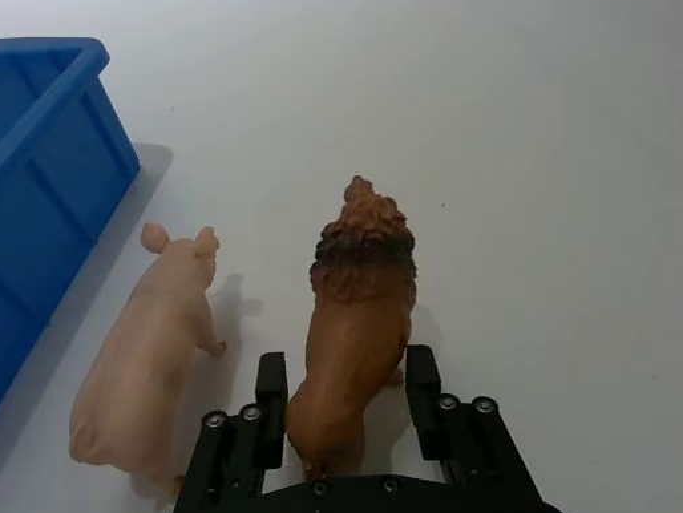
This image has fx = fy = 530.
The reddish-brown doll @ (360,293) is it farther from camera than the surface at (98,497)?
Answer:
no
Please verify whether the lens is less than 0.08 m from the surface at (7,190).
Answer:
no
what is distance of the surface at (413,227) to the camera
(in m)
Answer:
0.243 m
